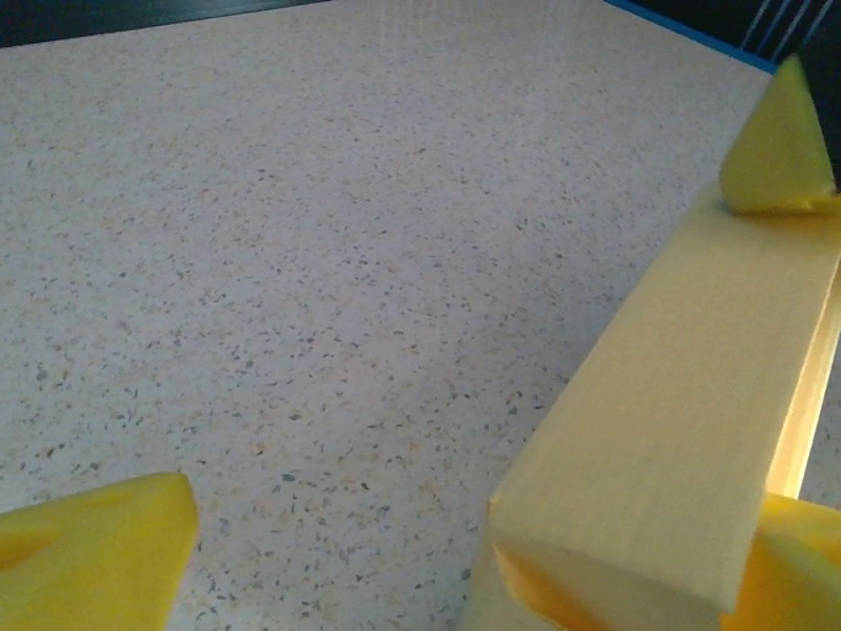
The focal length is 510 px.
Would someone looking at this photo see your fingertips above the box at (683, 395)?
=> No.
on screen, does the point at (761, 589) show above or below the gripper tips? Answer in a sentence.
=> In the 2D image, the point at (761, 589) is below the gripper tips.
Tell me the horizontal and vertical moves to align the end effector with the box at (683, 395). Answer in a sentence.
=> Adjust 4.7 centimeters to the right and 1.8 centimeters up.
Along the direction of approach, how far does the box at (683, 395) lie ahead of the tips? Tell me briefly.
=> 1.0 centimeters forward.
